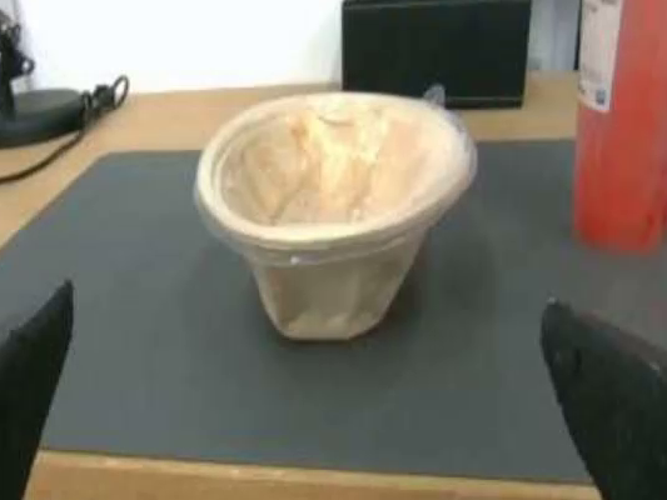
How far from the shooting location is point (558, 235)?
0.422 meters

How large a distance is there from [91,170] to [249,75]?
0.351m

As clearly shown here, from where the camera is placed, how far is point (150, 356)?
0.315 m

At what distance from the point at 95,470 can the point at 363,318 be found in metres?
0.143

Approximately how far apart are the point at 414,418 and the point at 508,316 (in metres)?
0.092

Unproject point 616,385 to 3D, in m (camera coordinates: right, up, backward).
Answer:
(0.048, -0.018, -0.109)

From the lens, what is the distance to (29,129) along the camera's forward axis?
642mm

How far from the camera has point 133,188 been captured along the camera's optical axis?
521mm

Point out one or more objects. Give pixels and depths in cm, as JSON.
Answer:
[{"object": "shallow beige bowl", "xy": [336, 201], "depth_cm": 40.6}, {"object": "black tissue box", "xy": [433, 36], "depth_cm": 67.5}]

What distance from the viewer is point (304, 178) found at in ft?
1.350

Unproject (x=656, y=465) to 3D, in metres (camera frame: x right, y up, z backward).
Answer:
(0.050, -0.025, -0.099)

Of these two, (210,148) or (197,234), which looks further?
(197,234)

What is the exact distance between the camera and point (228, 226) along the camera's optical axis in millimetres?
269

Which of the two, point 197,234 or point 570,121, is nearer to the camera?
point 197,234

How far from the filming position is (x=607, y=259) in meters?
0.390

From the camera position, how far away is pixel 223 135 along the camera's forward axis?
366mm

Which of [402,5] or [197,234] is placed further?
[402,5]

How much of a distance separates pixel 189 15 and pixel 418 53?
35.8 cm
